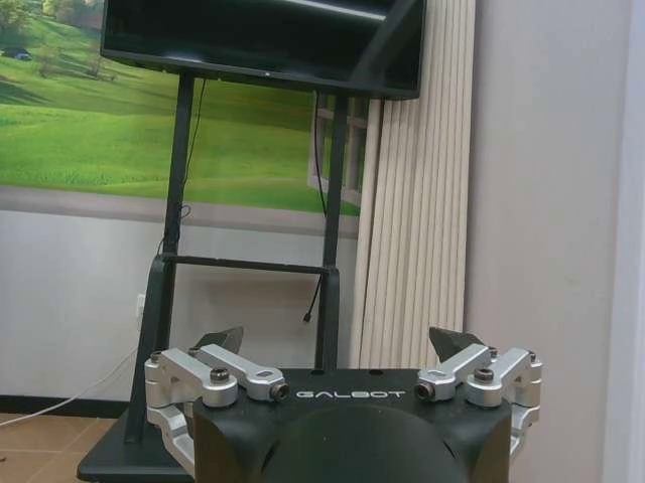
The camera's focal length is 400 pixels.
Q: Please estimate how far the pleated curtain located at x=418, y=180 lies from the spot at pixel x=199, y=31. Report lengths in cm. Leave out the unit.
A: 82.6
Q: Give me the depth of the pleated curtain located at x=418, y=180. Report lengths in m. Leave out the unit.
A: 1.326
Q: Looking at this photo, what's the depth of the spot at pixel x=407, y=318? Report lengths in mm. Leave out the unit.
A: 1317
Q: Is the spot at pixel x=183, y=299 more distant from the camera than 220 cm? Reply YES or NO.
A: NO.
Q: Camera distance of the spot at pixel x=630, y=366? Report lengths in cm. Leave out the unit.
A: 71.5
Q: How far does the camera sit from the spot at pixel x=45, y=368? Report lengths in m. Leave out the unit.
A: 1.367
